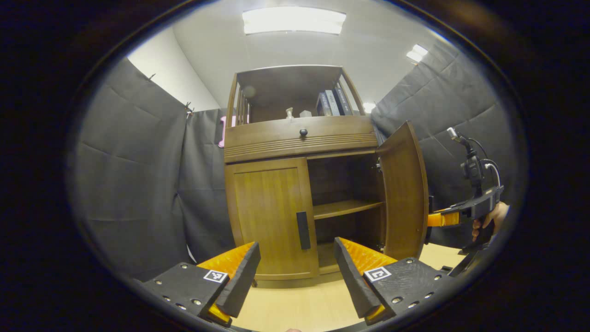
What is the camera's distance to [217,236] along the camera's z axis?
0.835 meters

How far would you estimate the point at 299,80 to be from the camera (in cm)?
75.4

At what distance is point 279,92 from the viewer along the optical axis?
2.813 ft

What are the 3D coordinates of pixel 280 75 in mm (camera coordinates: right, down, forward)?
(-81, -622, 708)

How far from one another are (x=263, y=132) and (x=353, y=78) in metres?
2.022

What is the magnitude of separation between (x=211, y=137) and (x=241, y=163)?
747mm

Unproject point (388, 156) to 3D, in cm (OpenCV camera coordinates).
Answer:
(33.6, -4.9, 44.9)

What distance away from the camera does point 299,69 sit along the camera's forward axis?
671mm

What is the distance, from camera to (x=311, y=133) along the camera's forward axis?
529mm

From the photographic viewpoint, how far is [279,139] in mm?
518

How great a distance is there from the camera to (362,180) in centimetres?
67.9

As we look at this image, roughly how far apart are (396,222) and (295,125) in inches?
21.97

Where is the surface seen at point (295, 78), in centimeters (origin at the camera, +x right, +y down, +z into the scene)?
(0.9, -62.0, 74.1)

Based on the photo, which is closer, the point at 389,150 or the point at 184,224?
the point at 389,150

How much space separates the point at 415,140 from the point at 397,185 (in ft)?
0.609

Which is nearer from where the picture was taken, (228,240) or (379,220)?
(379,220)

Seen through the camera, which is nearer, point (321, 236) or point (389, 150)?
point (389, 150)

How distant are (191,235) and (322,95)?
135.7 centimetres

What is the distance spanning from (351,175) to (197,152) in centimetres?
108.9

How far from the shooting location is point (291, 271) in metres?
0.468

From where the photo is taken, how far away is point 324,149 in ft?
1.691
